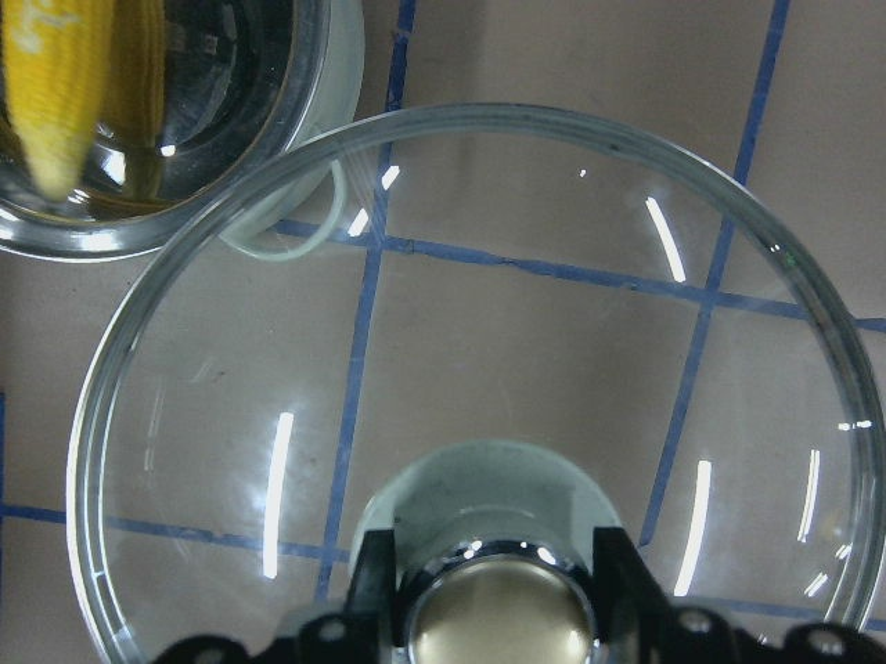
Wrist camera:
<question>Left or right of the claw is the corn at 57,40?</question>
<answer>Left, I think.</answer>
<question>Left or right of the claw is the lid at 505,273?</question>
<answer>Right, I think.</answer>
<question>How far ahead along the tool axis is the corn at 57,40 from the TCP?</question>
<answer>I'd say 16.3 centimeters.</answer>
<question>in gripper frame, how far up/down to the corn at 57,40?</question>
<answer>Go 18.2 centimeters up.</answer>
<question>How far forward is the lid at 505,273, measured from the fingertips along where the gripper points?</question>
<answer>Something like 29.2 centimeters.</answer>
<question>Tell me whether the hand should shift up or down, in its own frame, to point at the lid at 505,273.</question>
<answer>Go up.</answer>
